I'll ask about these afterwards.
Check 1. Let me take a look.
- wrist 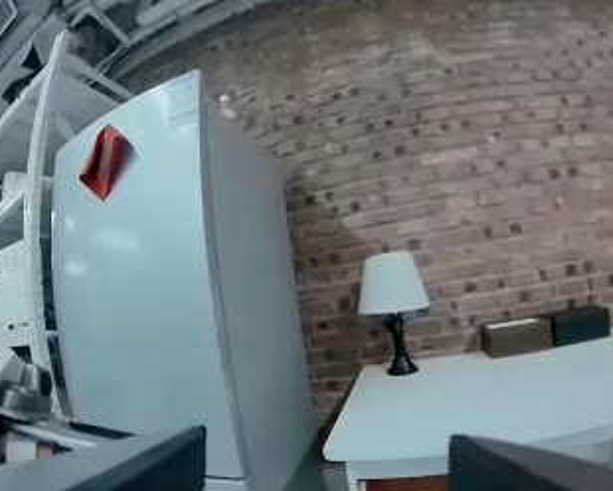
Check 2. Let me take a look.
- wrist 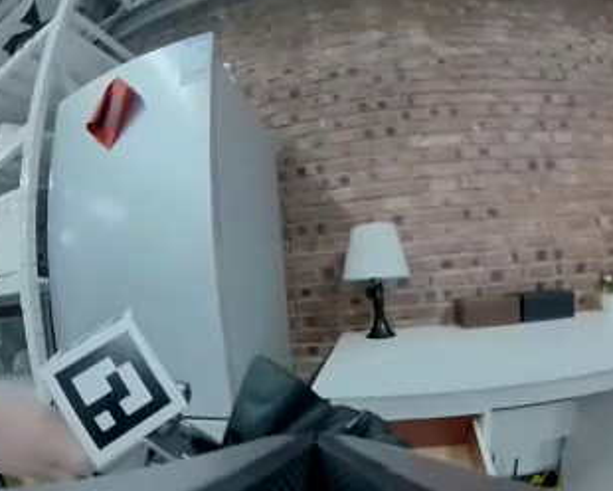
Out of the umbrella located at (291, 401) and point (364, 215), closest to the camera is the umbrella located at (291, 401).
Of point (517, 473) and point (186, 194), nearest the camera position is point (186, 194).
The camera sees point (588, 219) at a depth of 91.0cm.
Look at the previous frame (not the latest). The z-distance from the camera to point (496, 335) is 75.7cm.
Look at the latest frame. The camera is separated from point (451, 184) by 104.4cm.
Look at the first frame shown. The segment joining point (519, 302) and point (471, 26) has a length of 114.4cm.
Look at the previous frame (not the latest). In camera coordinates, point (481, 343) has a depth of 87.0cm.
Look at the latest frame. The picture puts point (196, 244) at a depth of 55.6cm.
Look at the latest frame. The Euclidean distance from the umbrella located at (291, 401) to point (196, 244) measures 42.6cm.
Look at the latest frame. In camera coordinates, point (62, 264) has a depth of 63.4cm.
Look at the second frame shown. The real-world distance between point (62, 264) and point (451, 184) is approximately 125.0cm.
